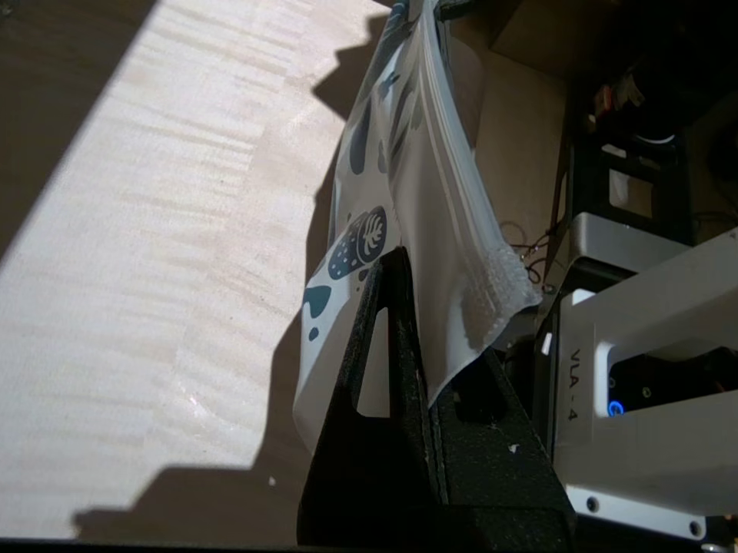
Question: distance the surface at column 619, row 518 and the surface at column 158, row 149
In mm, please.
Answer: Straight line: 441 millimeters.

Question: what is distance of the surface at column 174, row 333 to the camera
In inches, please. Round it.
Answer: Close to 9 inches.

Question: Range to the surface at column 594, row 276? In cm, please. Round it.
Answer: 49 centimeters, roughly.

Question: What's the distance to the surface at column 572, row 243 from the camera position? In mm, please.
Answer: Close to 503 millimeters.

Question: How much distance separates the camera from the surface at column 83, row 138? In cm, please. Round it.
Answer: That's 24 centimeters.

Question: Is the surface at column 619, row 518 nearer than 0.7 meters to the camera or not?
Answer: Yep

